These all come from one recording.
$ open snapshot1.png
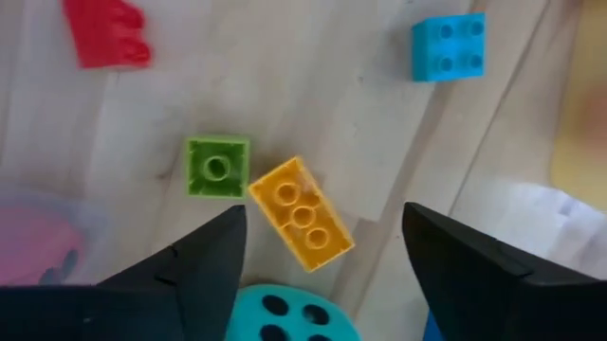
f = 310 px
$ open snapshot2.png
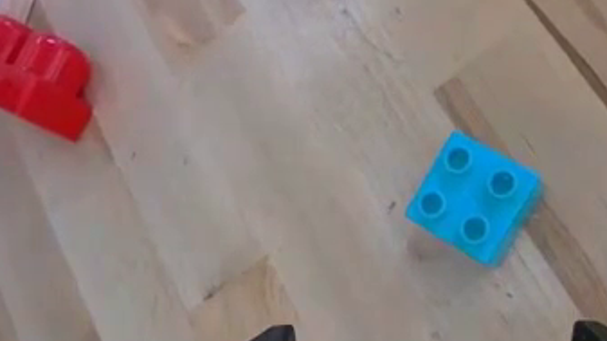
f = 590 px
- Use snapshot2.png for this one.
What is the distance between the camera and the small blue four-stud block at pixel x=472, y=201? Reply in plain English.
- Looking through the camera, the small blue four-stud block at pixel x=472, y=201 is about 7 in away.
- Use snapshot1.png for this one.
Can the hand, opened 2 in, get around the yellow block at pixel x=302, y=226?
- Yes
